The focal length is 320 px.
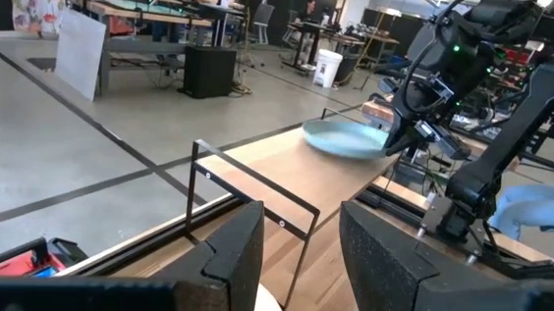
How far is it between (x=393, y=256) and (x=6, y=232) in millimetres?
1947

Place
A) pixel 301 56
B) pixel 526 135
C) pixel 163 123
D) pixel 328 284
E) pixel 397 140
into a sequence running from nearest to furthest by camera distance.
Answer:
pixel 328 284, pixel 397 140, pixel 526 135, pixel 163 123, pixel 301 56

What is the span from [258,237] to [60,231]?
6.058 feet

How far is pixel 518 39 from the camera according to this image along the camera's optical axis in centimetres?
42.6

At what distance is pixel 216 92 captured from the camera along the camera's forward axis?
3.93m

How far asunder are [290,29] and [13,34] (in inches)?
156.13

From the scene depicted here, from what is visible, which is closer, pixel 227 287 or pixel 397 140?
pixel 227 287

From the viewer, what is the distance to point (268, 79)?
528.3 centimetres

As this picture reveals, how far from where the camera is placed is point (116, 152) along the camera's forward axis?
233.5 cm

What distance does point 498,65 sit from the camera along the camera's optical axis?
0.46 metres

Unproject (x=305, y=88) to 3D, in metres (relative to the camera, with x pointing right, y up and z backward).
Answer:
(0.482, 1.110, -5.324)

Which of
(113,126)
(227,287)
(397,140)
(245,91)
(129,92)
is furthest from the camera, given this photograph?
(245,91)

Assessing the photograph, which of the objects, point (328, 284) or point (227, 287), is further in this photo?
point (328, 284)

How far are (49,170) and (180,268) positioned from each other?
2.37m

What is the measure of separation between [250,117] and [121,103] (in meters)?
1.34

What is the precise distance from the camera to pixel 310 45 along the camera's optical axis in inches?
207.78

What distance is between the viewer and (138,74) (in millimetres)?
4115

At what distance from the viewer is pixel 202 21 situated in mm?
3677

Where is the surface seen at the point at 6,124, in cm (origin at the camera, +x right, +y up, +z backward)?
(-201.0, 23.3, -234.0)

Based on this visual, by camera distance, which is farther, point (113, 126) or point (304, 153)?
point (113, 126)

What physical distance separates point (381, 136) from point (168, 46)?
11.473 ft

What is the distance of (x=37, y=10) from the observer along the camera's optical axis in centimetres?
425.7

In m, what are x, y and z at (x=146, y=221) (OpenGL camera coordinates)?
(-0.721, -0.365, -1.752)
